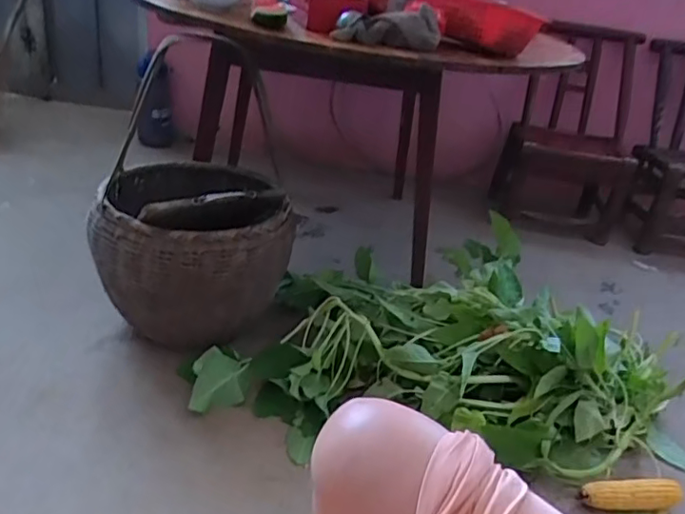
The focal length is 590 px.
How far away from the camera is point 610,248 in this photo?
79.56 inches

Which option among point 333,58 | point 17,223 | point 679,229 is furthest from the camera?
point 679,229

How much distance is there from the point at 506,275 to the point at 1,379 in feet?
3.368

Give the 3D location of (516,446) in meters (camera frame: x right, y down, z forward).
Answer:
(0.310, 0.339, 1.047)

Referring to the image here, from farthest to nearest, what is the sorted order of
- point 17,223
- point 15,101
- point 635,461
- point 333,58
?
point 15,101 > point 17,223 > point 635,461 > point 333,58

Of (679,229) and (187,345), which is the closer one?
(187,345)

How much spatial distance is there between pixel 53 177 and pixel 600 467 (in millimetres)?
1650

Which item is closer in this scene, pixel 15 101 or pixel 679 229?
pixel 15 101

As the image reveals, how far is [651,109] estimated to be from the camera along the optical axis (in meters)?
2.493

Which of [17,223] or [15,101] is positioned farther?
[15,101]

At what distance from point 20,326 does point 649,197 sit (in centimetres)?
202.8

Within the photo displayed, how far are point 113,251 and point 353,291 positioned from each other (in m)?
0.536

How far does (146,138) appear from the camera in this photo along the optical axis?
6.668ft

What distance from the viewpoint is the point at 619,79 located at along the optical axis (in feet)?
7.399

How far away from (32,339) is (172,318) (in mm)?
329

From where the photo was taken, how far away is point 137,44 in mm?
2103

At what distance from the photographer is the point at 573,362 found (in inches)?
44.49

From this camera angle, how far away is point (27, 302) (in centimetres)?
129.2

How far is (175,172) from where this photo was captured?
4.146 feet

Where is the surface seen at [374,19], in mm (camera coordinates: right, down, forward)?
(56, -418, 1032)

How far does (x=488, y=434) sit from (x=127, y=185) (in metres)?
0.863

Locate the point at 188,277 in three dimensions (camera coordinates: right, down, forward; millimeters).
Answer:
(-273, 36, 1041)

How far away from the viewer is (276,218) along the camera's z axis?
45.20 inches
